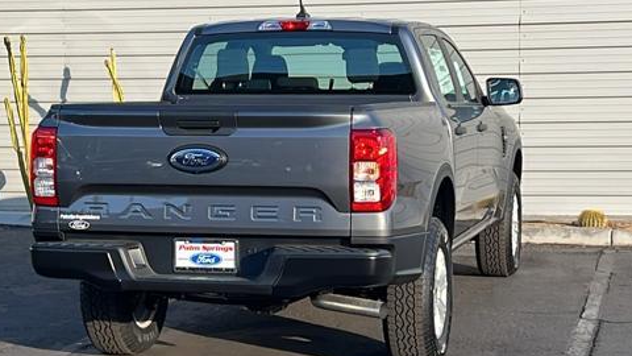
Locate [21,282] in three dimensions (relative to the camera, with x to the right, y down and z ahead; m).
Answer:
(-2.33, 0.83, 9.29)

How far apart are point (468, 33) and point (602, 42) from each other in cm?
138

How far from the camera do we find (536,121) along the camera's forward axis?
487 inches

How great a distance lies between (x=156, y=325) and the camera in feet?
23.2

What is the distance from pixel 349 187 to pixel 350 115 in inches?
13.4

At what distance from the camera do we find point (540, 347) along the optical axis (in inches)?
273

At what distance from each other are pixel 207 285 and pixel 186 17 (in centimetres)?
783

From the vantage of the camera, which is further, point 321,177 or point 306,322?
point 306,322

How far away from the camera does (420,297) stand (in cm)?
603

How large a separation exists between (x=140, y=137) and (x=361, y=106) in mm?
1098

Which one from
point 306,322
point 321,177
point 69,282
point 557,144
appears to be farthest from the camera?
point 557,144

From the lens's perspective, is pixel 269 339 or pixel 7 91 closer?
pixel 269 339

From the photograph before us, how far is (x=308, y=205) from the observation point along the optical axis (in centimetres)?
559

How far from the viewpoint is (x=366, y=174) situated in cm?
553

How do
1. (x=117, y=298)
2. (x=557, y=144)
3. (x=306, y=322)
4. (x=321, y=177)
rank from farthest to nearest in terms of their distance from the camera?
1. (x=557, y=144)
2. (x=306, y=322)
3. (x=117, y=298)
4. (x=321, y=177)

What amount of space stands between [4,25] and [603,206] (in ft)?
23.0

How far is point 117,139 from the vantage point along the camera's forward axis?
581 cm

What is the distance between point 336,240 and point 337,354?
4.61 ft

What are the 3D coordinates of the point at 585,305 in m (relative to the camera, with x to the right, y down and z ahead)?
(1.89, 0.89, 8.28)

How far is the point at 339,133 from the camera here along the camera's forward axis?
5.52 meters

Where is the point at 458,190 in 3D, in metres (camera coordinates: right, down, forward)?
(0.85, 0.07, 7.00)

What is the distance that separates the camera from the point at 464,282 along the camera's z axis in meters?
9.19
